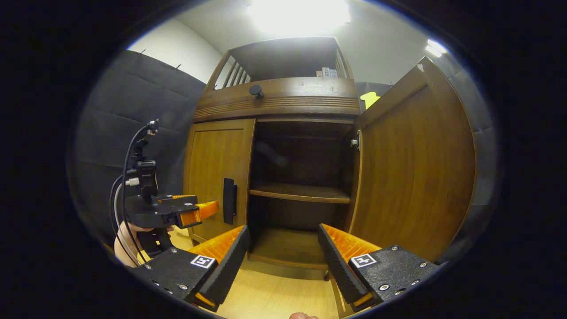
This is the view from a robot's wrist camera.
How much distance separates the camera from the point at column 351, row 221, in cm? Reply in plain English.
Around 26.8 cm.
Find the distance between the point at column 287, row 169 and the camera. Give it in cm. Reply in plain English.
68.4 cm from the camera.
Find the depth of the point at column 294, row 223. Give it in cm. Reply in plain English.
67.8 cm from the camera.
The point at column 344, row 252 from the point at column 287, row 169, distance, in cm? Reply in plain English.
60.4 cm or so.
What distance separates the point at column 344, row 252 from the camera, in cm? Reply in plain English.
I'd estimate 8.3 cm.
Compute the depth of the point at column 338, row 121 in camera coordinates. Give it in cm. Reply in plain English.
About 34.2 cm from the camera.
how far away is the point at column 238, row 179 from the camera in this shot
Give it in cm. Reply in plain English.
It's about 38.0 cm away.
